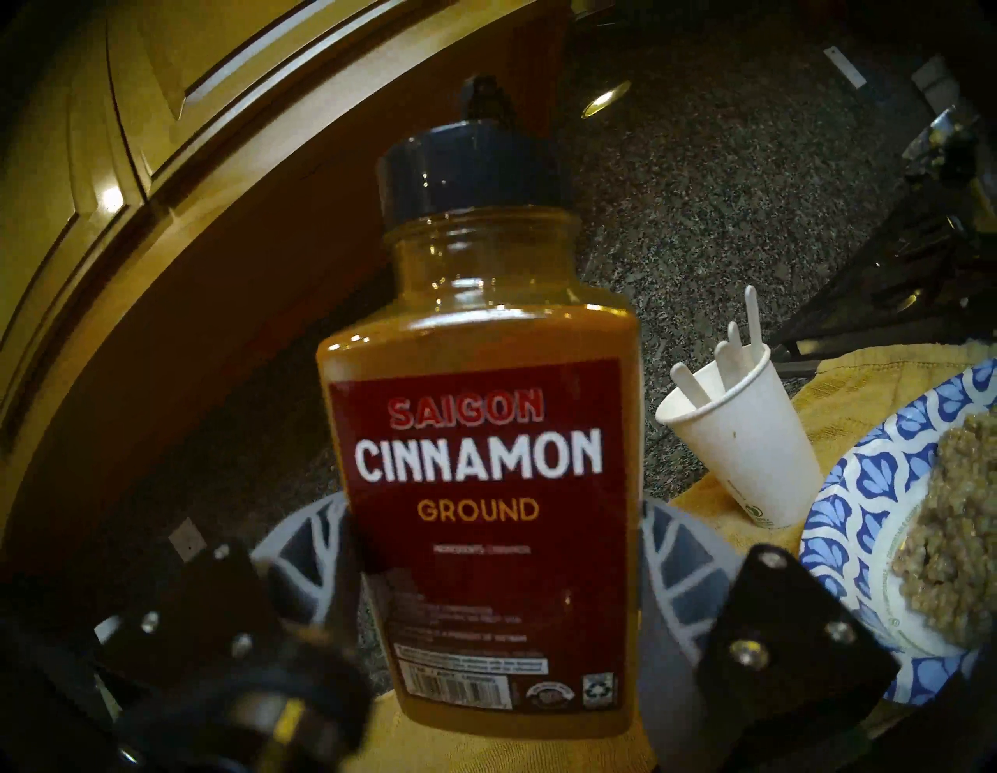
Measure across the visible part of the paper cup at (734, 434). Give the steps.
Real size ≈ 12.5 cm
Opposite edges: (704, 366), (775, 528)
Size in pixels = √((775 - 704)² + (528 - 366)²) = 177 px
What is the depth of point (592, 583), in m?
0.085
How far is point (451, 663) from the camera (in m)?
0.092
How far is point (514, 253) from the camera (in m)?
0.085
